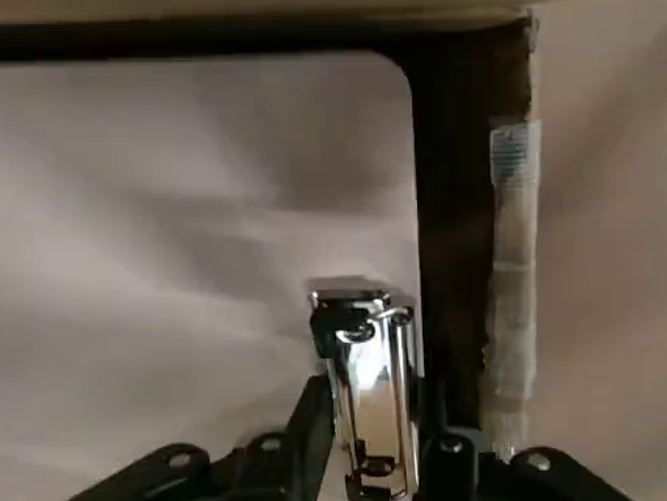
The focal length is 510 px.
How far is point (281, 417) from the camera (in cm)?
15.7
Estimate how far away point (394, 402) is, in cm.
13.9
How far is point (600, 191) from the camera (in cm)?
42.8
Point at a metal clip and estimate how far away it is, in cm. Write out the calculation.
Position in the image: (365, 334)
Edge pixels: (357, 289), (392, 499)
Size in pixels = sqrt((392 - 357)**2 + (499 - 289)**2) = 213 px
Real size ~ 6.1 cm
Distance from the camera = focal length * real size / size in pixels = 510 * 6.1 / 213 = 14.6 cm
